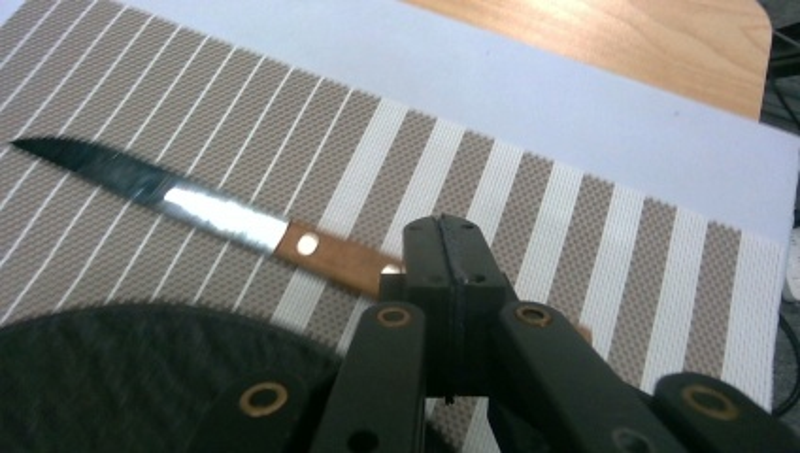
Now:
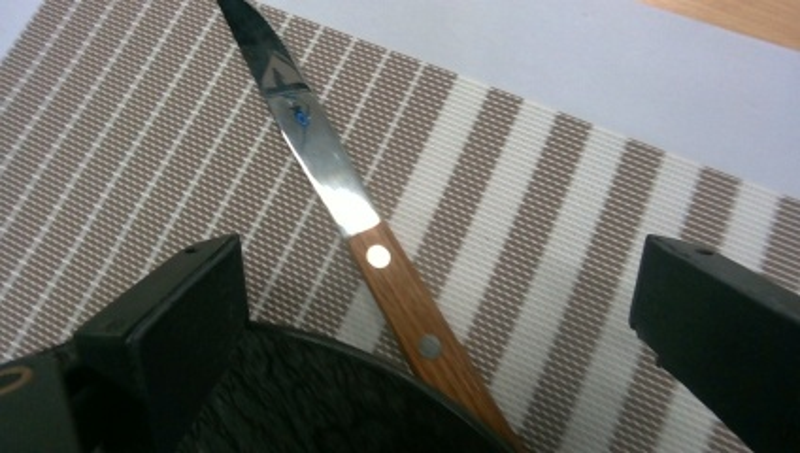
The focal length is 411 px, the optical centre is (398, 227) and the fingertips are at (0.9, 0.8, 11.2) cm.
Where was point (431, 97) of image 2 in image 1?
[358, 116]
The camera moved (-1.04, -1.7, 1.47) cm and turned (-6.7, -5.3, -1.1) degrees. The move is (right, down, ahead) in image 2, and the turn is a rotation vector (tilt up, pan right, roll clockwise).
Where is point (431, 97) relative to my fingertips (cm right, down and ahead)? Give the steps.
Same point in image 1: (358, 116)
Lens distortion: small
Without the rotation = (358, 116) rotated by (6.7, 5.3, 1.1) degrees = (398, 63)
Parallax in y = 63 − 97 = -34 px
Pixels from centre = 63 − 227 = -164 px
Depth = (focal length × move down − pixels from centre × move ahead) ÷ parallax = (411 × (-1.7) − (-164) × 1.47) ÷ (-34) = (-698.7 − (-241.08)) ÷ (-34) = -457.62 ÷ (-34) = 13.5 cm
Right of the camera = (x − centre x) × depth ÷ focal length = (431 − 398) × 13.5 ÷ 411 = 1.1 cm
Down from the camera = (y − centre y) × depth ÷ focal length = (97 − 227) × 13.5 ÷ 411 = -4.3 cm
Offset = (right, down, depth) − fingertips = (1.1, -4.3, 13.5) − (0.9, 0.8, 11.2) = (0.2, -5.1, 2.3) cm
Is that point where the fingertips would close? no
